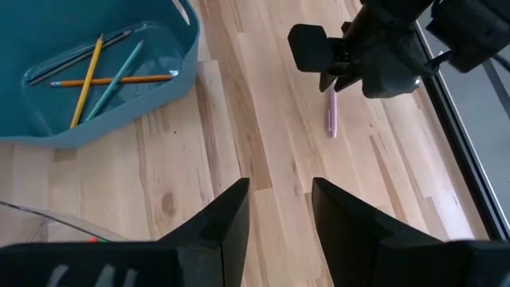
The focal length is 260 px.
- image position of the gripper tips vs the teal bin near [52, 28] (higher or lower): Lower.
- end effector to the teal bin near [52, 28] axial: 30.3 cm.
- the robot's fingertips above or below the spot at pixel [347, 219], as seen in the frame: Above.
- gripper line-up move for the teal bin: 30.6 cm to the left, 8.2 cm up.
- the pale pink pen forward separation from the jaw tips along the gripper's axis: 33.2 cm.
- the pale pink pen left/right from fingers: 11.4 cm to the right.
